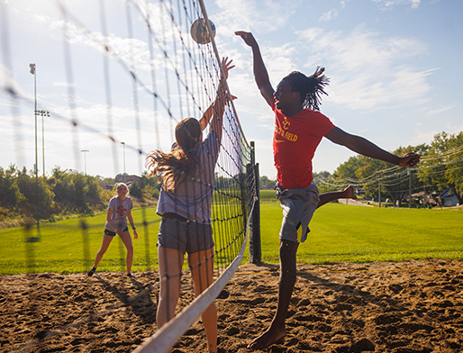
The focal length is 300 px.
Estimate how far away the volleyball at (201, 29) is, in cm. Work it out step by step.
Endpoints: (203, 18), (203, 44)
True size ~ 30.8 cm
Apparent size = 44 - 18 = 26 px
Depth = focal length * true size / apparent size = 300 * 30.8 / 26 = 355.4 cm
